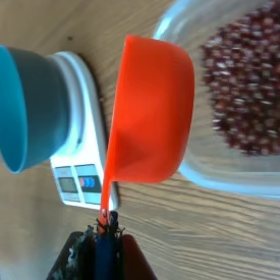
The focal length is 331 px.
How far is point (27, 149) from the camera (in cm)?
37.6
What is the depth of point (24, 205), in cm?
76.4
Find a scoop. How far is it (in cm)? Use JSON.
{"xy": [146, 112], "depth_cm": 12.1}
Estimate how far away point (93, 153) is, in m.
0.411
